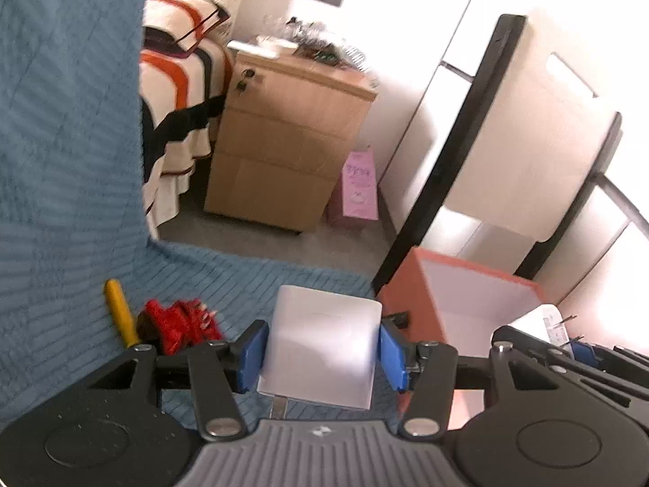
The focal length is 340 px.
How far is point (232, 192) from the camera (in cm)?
118.2
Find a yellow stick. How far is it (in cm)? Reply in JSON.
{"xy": [119, 310], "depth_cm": 37.0}
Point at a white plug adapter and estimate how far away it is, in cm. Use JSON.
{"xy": [321, 348], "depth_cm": 12.7}
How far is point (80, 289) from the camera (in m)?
0.292
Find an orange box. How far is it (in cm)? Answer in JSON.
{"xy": [413, 290], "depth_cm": 49.1}
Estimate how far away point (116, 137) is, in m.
0.315
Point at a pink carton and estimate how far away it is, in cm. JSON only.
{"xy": [359, 187], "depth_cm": 146.8}
